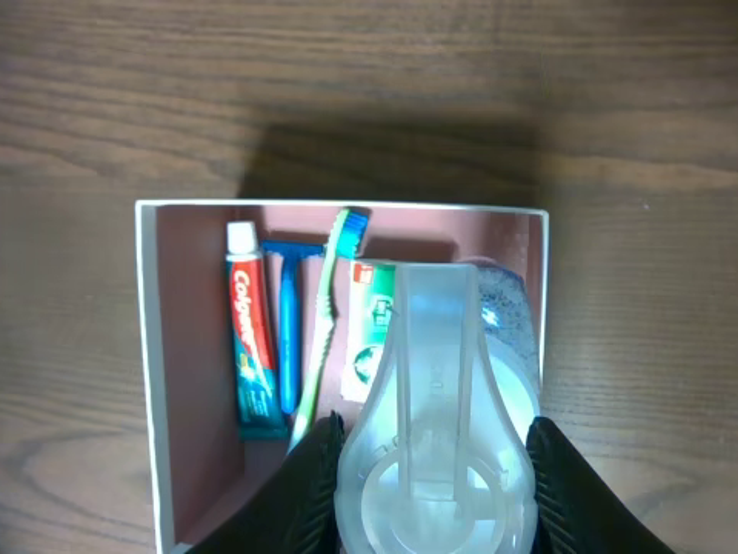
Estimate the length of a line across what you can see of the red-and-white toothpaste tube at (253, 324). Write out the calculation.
Actual size ≈ 14.3 cm
Edges: (243, 222), (264, 437)
Apparent size = √((264 - 243)² + (437 - 222)²) = 216 px
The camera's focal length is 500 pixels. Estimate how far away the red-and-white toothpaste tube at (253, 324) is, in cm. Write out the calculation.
Distance = focal length × actual size / apparent size = 500 × 14.3 / 216 = 33.1 cm
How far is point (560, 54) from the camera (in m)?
0.287
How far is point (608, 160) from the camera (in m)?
0.292
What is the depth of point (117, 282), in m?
0.341
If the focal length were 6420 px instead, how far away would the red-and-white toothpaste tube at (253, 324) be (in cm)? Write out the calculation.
Distance = focal length × actual size / apparent size = 6420 × 14.3 / 216 = 425.0 cm
